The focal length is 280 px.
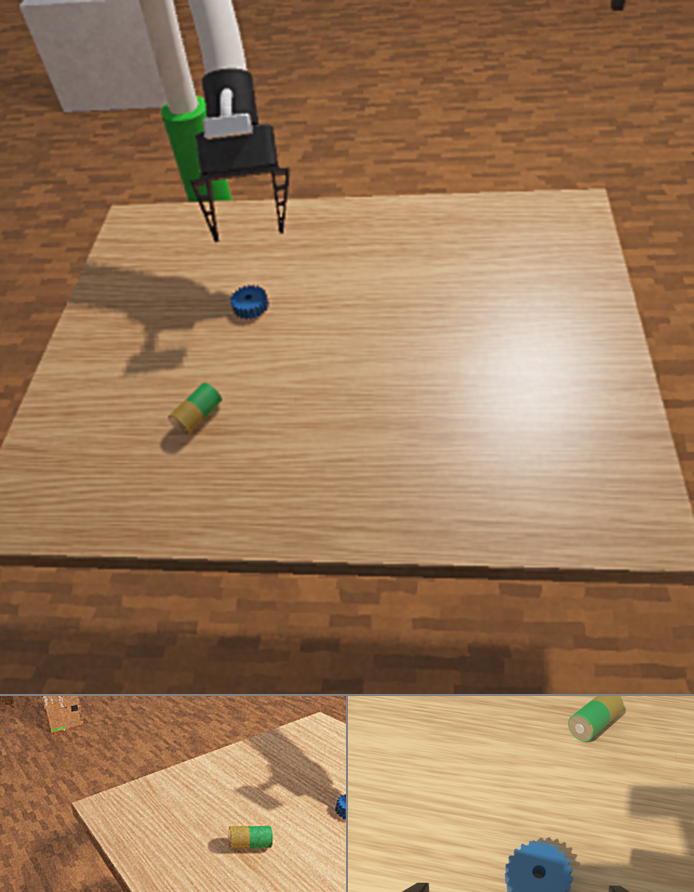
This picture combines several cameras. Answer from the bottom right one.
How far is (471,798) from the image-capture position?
26.9 cm

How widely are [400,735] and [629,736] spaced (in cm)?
26.1

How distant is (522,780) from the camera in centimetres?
28.2

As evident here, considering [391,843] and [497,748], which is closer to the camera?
[391,843]

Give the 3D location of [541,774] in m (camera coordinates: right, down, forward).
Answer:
(0.021, -0.020, 0.287)

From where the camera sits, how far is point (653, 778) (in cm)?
28.9

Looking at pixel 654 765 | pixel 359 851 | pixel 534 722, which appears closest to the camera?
pixel 359 851

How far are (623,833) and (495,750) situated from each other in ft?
0.51

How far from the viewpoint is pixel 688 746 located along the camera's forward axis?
1.035ft

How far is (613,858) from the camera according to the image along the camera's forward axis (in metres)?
0.24

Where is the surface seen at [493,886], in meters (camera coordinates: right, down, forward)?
(-0.022, 0.073, 0.222)

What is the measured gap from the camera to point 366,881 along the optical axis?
22.2 cm

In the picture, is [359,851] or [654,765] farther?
[654,765]

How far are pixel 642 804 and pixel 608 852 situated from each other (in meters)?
0.07

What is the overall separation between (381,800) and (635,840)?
0.24 m

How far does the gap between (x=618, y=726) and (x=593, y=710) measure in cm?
5.2

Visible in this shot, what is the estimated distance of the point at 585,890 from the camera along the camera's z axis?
0.22m

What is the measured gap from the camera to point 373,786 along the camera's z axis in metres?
0.27

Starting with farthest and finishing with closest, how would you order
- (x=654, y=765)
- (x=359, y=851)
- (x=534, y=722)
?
(x=534, y=722) > (x=654, y=765) > (x=359, y=851)

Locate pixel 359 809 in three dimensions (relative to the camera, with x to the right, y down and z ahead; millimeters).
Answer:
(-150, 15, 258)

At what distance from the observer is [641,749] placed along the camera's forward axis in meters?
0.31

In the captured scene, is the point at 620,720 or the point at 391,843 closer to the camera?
the point at 391,843

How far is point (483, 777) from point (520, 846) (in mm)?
84
